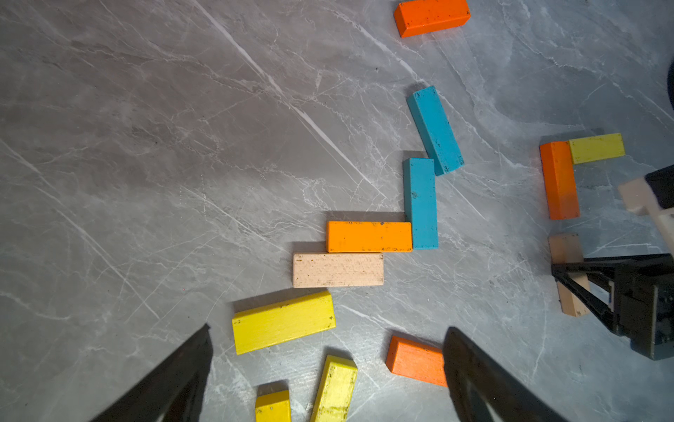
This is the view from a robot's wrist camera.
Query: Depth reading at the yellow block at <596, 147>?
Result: Roughly 299mm.
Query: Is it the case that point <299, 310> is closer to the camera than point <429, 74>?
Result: Yep
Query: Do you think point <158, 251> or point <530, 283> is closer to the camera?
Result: Point <158, 251>, I think.
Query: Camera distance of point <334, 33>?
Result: 256mm.
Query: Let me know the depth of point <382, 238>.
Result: About 233mm from the camera.
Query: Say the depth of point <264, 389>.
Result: Roughly 214mm.
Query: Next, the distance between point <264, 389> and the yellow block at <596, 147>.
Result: That's roughly 466mm.
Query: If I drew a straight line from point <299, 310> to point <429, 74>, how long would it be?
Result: approx 282mm
